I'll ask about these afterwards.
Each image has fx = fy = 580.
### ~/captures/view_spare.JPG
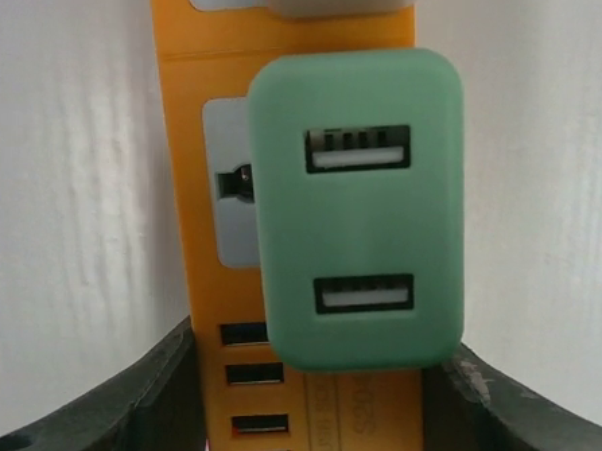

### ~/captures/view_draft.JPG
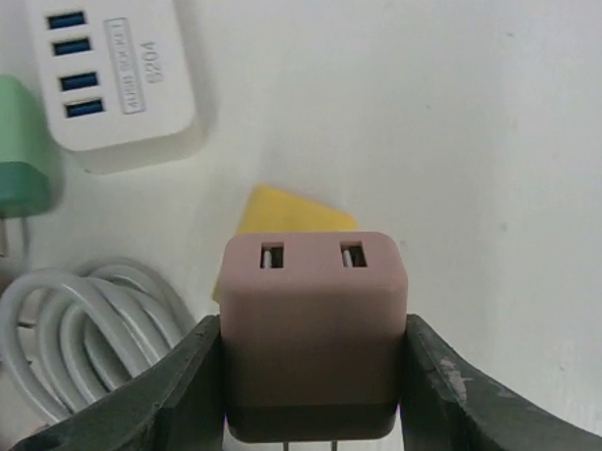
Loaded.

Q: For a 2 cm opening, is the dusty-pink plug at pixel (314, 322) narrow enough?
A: No.
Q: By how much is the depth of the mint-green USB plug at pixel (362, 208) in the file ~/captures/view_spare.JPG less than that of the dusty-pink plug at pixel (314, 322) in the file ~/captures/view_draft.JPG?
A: 3.3 cm.
